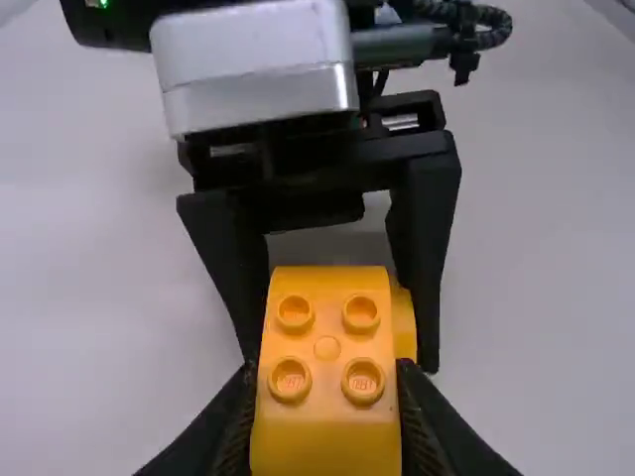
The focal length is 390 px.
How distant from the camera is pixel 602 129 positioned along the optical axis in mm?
260

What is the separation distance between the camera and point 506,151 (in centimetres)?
25.1

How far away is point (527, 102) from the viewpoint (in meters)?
0.286

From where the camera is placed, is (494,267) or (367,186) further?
(494,267)

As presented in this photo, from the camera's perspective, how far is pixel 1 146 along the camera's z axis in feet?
0.959

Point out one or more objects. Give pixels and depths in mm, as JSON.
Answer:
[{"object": "rounded yellow block", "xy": [327, 342], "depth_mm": 91}]

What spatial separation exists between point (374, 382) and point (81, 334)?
6.23 inches

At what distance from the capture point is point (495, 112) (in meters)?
0.280

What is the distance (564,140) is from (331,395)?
0.253 meters

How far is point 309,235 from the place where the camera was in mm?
213

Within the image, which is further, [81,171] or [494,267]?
[81,171]

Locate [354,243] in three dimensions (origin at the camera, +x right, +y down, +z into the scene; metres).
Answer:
(0.015, 0.001, 0.207)

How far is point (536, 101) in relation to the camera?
0.287 m

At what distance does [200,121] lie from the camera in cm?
8.1

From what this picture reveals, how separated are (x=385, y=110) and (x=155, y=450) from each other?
154 mm

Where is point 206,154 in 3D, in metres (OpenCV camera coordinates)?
(-0.042, -0.031, 0.136)

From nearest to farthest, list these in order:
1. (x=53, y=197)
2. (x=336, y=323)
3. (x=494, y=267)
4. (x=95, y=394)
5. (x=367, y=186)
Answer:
1. (x=336, y=323)
2. (x=367, y=186)
3. (x=95, y=394)
4. (x=494, y=267)
5. (x=53, y=197)

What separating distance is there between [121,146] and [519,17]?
394mm
